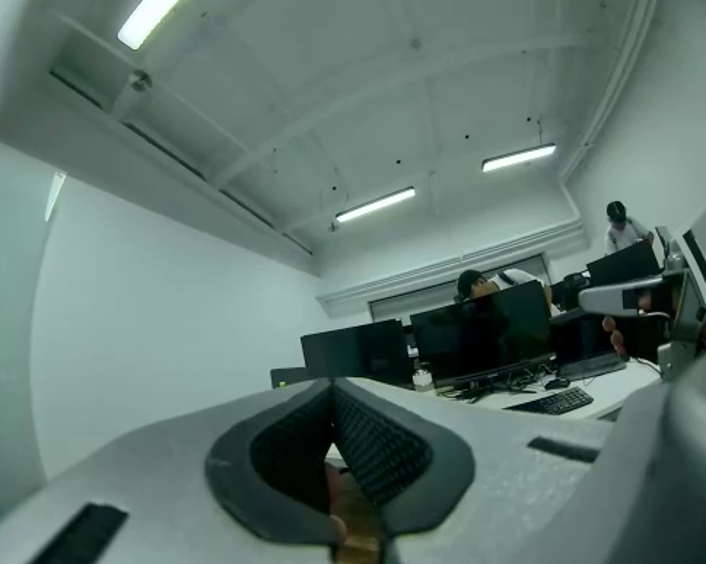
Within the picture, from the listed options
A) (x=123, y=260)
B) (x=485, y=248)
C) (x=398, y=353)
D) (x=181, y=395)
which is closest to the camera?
(x=398, y=353)

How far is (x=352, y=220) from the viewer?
427.8 centimetres

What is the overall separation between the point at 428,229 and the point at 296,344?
3.106m

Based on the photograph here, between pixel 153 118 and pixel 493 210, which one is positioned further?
pixel 493 210

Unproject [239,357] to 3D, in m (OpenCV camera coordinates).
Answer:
(-1.204, 0.839, 2.133)

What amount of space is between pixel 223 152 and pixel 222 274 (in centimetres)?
158.1

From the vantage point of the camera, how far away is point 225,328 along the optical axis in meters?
2.066

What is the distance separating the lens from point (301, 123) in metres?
1.995

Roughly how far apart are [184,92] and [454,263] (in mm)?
4353

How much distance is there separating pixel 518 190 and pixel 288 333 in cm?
473.8

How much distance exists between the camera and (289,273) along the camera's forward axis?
11.852 ft

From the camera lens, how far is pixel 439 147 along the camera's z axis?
2.873 meters

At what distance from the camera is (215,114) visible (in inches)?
67.66

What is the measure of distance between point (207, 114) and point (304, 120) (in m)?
1.074

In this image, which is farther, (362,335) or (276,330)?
(276,330)

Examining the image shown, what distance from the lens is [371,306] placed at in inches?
180.07

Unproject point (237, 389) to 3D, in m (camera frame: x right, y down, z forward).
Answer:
(-1.165, 1.133, 1.959)

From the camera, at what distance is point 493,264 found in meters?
3.780

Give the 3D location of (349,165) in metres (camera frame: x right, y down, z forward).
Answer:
(-0.027, -1.695, 2.959)

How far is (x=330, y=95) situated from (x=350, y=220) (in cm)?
251.4

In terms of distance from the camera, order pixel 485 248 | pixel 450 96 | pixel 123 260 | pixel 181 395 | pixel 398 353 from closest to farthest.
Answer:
pixel 398 353 → pixel 123 260 → pixel 181 395 → pixel 450 96 → pixel 485 248

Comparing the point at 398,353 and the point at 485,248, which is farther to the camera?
the point at 485,248

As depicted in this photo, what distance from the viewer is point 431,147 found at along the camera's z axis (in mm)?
2748
